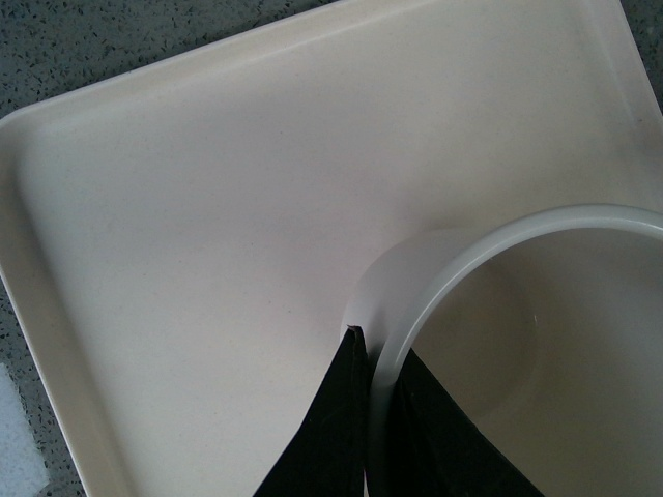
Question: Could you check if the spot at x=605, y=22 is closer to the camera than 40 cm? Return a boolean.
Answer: true

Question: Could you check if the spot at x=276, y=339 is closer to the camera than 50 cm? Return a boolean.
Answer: true

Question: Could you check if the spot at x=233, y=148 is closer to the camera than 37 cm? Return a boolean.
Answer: true

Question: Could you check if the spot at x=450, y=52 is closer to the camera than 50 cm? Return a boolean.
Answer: true

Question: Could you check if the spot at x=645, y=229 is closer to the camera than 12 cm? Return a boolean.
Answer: true

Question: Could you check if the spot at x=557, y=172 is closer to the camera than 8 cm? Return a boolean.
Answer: false

